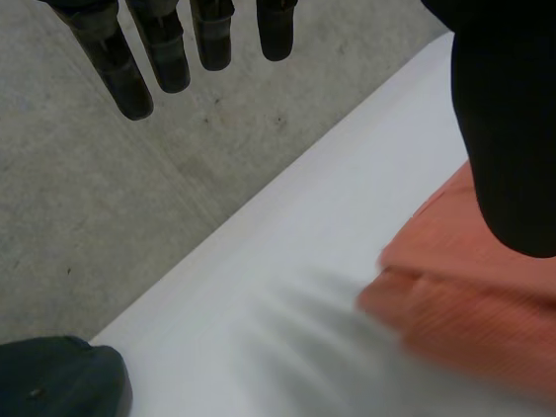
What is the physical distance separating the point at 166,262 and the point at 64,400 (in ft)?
1.091

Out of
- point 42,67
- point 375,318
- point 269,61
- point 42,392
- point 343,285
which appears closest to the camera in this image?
point 375,318

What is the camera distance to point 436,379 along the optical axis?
176 mm

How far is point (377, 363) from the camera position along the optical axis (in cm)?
20.6

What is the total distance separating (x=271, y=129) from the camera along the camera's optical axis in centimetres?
70.2

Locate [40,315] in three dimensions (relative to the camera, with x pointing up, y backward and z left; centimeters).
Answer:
(-15.4, -56.1, 34.0)

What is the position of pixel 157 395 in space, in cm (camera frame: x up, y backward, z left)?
(-15.3, -31.8, 9.8)

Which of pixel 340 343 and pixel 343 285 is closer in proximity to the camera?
pixel 340 343

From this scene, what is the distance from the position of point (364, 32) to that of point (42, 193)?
655 mm

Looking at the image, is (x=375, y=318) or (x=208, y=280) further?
(x=208, y=280)

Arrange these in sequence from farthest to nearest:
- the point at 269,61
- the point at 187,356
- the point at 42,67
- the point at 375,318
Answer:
the point at 269,61 > the point at 42,67 > the point at 187,356 > the point at 375,318

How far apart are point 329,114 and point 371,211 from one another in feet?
1.452

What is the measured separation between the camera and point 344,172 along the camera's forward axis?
0.490 meters

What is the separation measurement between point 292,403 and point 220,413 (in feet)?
0.193

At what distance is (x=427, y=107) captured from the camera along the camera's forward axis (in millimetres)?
496

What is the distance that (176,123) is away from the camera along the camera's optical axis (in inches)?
24.87

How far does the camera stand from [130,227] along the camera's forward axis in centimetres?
60.8

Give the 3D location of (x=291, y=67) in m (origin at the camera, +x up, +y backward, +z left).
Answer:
(0.261, -0.715, -0.026)

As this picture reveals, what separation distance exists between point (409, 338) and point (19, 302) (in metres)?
0.556

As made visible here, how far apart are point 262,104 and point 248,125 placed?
0.047m

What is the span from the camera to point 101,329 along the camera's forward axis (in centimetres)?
59.3

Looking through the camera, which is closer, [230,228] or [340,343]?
[340,343]

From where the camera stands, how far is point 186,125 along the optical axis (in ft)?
2.095
